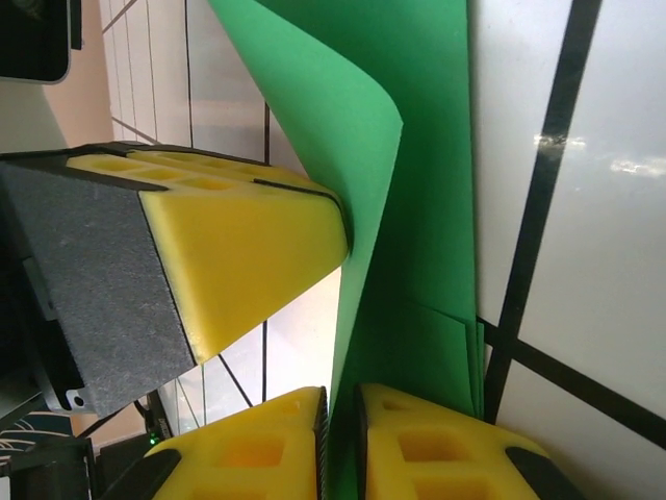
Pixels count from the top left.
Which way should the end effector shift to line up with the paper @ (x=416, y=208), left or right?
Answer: right
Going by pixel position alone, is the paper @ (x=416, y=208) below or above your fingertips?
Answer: above
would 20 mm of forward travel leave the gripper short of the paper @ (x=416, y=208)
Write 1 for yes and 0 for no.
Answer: 0
